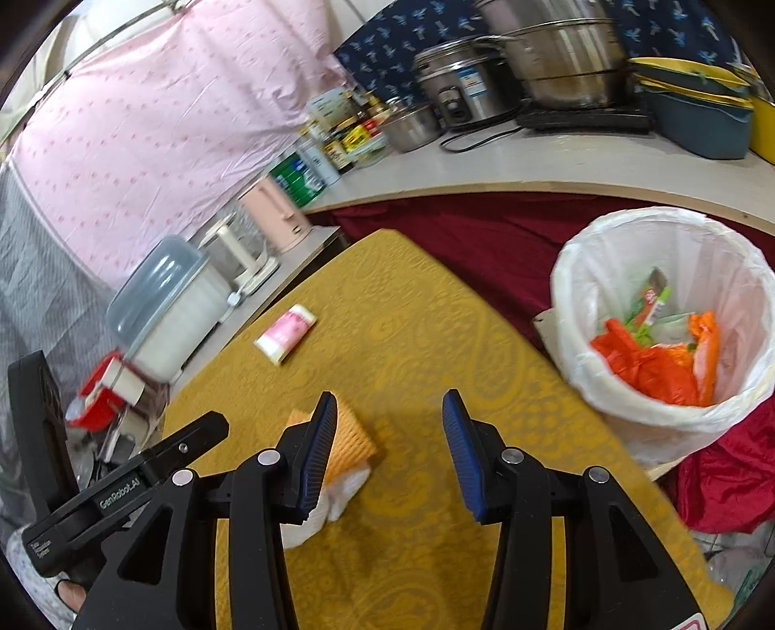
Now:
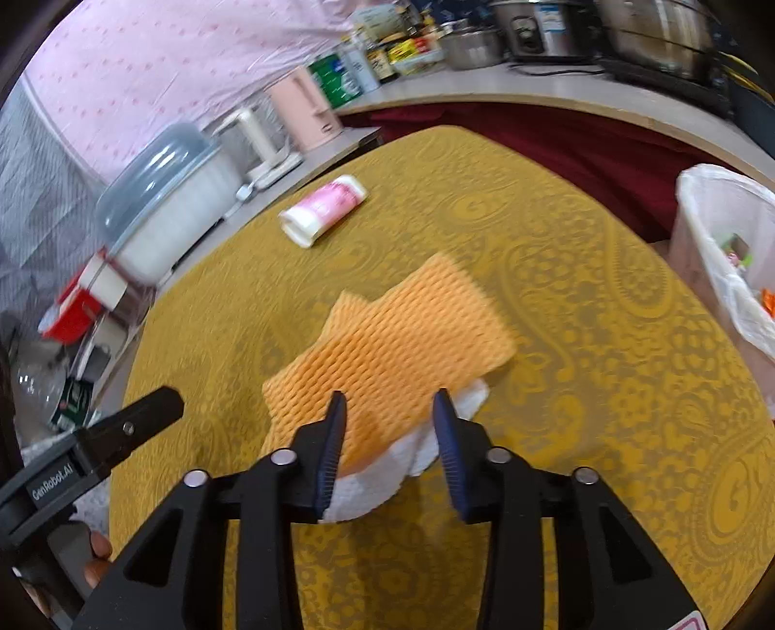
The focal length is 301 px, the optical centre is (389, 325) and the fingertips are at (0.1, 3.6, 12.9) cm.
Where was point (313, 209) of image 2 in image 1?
[276, 338]
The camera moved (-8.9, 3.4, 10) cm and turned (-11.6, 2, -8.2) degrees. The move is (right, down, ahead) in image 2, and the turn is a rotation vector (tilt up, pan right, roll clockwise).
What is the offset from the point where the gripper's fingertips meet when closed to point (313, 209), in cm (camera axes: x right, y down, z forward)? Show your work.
Match in image 1: (276, 338)
Lens distortion: too large to triangulate
Depth ≈ 28.5 cm
Right of the camera ≈ -7.8 cm
Down from the camera ≈ -12.0 cm
Offset = (right, down, depth) − fingertips = (-7.8, -12.0, 28.5) − (0.1, 3.6, 12.9) = (-7.9, -15.6, 15.6) cm
Between the fingers? no
